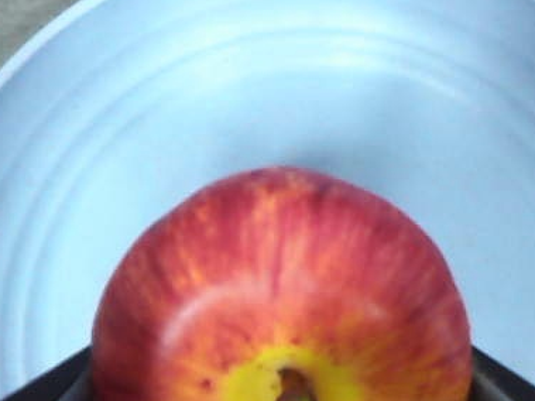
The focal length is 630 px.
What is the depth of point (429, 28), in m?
0.169
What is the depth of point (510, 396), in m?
0.106
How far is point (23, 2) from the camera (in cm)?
18.8
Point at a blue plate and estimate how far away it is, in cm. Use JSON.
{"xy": [388, 62], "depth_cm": 17.9}
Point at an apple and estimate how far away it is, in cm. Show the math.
Location: (281, 345)
Edge pixels: (93, 372), (471, 349)
Span in the image = √((471 - 93)² + (372 - 349)²) = 379 px
True span ≈ 6.3 cm
Depth = focal length × true span / span in the image = 630 × 6.3 / 379 = 10.5 cm
